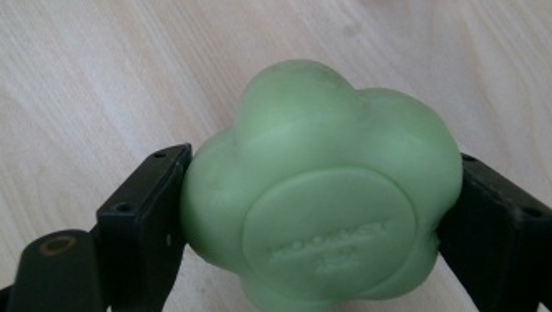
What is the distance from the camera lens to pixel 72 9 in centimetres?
15.2

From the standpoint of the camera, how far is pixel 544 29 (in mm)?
156

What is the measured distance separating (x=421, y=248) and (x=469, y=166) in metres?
0.022

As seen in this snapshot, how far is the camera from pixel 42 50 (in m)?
0.152

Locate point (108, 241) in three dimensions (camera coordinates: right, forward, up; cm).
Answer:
(-3.1, 6.7, -1.6)

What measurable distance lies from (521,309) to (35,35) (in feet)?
0.622

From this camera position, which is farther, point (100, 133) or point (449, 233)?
point (100, 133)

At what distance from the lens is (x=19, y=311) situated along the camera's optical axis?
5.0cm

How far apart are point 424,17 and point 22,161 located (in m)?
0.183

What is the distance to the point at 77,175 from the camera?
0.152 meters

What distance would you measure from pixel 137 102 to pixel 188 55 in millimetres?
30

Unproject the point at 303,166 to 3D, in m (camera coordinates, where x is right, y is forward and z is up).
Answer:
(0.005, 0.068, -0.002)

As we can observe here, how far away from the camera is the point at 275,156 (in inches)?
2.69

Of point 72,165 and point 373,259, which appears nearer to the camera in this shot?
point 373,259

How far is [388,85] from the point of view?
15.4cm

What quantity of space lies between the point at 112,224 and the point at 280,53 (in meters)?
0.109

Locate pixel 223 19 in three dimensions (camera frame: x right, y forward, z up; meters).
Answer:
(-0.023, 0.153, 0.059)

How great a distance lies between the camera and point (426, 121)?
7.5 centimetres

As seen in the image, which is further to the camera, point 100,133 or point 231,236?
point 100,133

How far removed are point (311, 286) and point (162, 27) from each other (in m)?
0.125

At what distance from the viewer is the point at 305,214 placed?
0.072 metres
